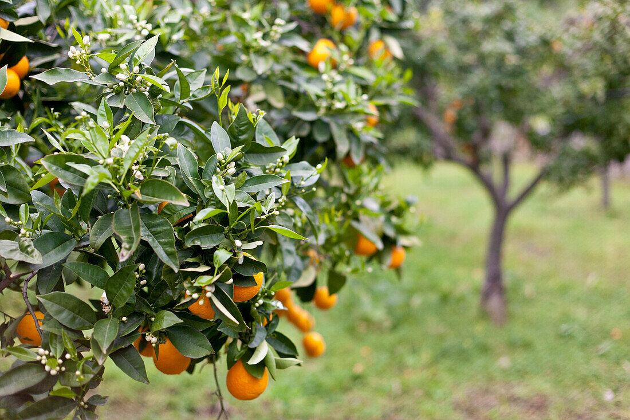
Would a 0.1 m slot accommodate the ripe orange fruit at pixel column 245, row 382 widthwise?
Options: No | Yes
Yes
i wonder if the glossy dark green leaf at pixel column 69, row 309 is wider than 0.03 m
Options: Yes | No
Yes
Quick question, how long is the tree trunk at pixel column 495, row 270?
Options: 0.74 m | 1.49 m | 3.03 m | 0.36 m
0.74 m
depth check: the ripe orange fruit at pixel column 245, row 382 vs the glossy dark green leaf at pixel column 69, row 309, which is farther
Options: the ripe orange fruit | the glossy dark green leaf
the ripe orange fruit
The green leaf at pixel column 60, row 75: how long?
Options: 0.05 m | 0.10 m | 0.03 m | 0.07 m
0.10 m
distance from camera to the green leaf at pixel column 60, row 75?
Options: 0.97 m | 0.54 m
0.97 m
